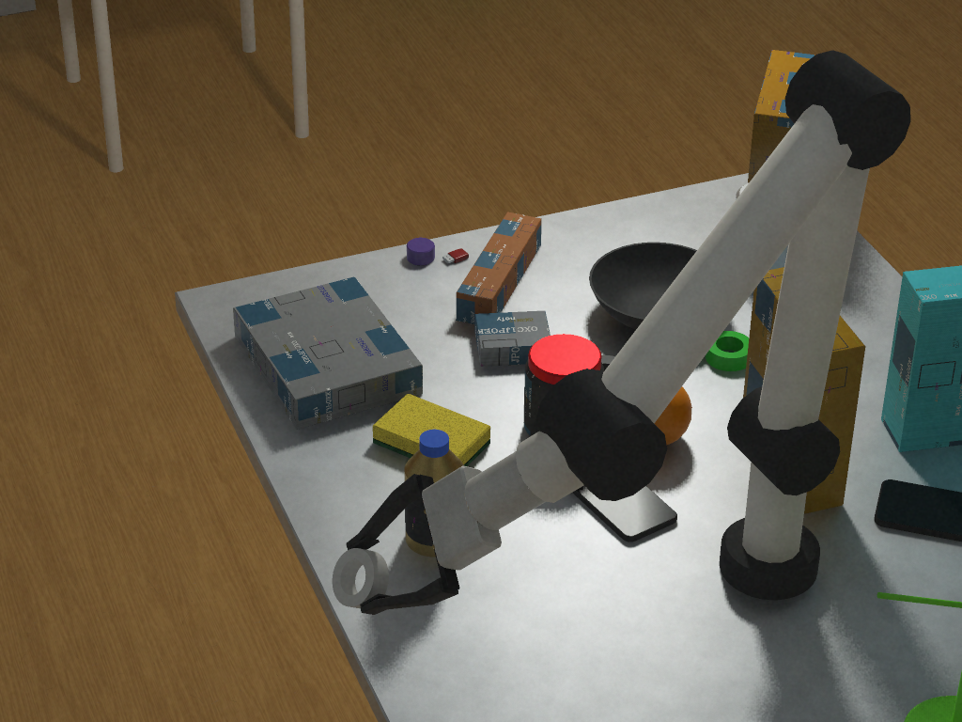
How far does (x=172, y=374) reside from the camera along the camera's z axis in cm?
371.5

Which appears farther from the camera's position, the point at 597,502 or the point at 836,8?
the point at 836,8

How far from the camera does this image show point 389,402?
2459 mm

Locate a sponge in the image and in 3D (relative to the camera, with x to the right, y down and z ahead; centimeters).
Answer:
(426,415), at (-6.0, 6.1, 240.2)

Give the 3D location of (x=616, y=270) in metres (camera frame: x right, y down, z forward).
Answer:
(0.164, -0.110, 2.632)

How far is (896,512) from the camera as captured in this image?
7.554ft

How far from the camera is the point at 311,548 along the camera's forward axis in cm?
226.0

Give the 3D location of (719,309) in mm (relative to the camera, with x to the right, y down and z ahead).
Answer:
(200, -43, 1826)

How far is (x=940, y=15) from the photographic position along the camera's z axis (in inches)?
189.21

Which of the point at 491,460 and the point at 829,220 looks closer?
the point at 829,220

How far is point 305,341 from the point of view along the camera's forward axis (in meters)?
2.48

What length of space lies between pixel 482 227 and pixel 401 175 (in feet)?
0.79

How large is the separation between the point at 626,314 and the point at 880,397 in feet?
1.00

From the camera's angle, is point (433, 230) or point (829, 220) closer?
point (829, 220)

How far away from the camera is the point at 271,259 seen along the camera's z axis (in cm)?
400.1

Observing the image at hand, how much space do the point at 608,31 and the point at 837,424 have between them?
2.60 metres

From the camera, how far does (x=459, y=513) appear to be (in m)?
1.87

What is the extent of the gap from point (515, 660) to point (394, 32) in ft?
9.14

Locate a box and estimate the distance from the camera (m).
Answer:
(327,352), 2.467 m
